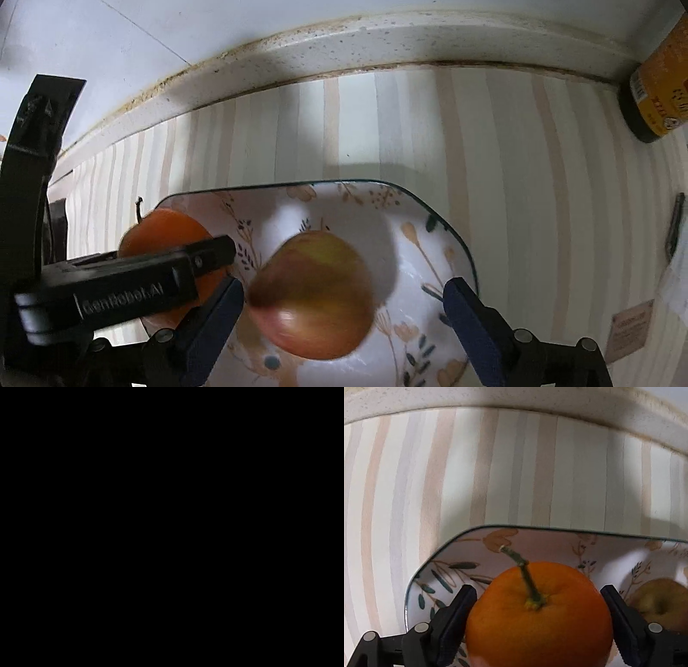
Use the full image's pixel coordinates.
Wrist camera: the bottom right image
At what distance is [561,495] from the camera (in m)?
0.142

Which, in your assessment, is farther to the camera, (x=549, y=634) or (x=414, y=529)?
(x=414, y=529)

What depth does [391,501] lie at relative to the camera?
13.5cm

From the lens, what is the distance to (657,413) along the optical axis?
0.106 metres

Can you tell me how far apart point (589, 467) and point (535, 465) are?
4.3cm

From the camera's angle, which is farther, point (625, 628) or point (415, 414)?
point (415, 414)

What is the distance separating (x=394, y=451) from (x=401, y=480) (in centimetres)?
2.9

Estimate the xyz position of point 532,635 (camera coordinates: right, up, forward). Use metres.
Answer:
(0.005, -0.040, 0.065)

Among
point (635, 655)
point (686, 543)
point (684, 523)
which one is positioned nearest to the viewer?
point (635, 655)

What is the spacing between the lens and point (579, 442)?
142mm

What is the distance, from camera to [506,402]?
0.132 meters

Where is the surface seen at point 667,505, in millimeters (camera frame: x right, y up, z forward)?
(143, 22, 148)

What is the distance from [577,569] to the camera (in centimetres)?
13.5

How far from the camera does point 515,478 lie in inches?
5.53

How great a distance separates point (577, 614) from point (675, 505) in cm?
16.4

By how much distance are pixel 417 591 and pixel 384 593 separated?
5.6cm

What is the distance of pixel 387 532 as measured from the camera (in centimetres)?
13.6

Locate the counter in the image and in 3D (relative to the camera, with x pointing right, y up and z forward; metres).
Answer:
(406,495), at (-0.085, 0.025, 0.136)

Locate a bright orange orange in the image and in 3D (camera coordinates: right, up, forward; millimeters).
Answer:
(539, 633), at (8, -39, 65)
